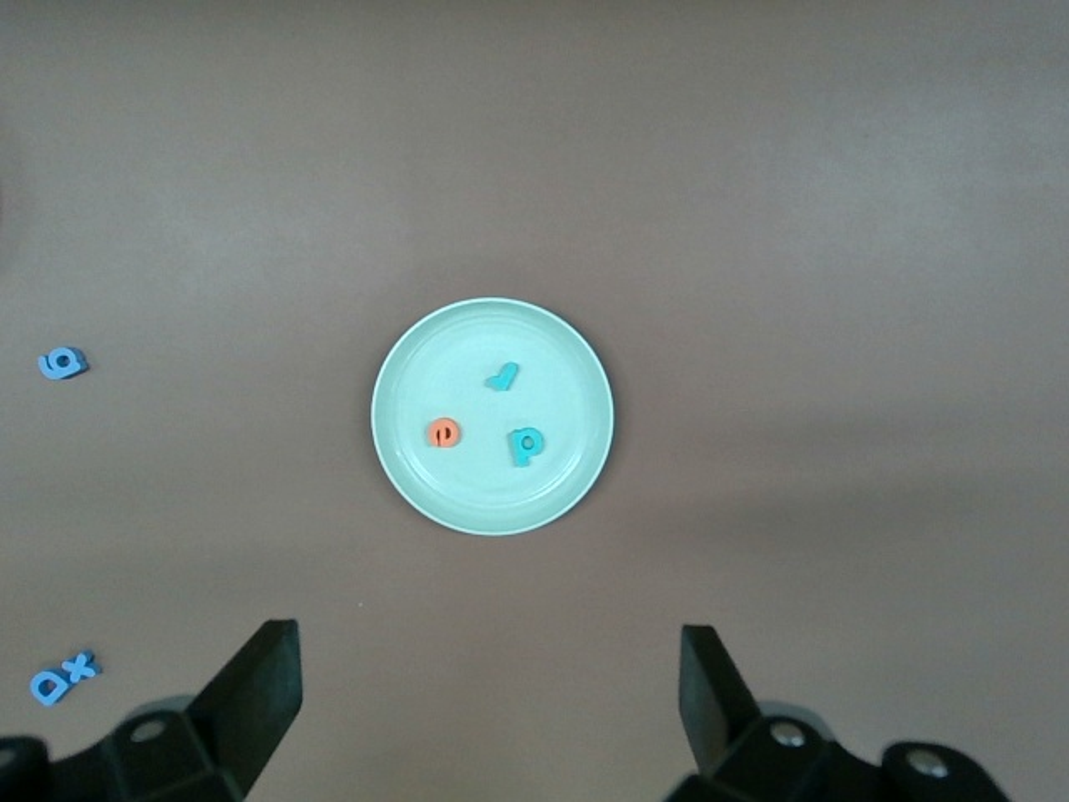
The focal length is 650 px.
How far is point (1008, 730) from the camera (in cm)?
60.0
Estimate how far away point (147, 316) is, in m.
0.543
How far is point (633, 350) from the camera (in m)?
0.549
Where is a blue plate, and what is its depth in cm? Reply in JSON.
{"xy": [491, 401], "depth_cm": 55.0}
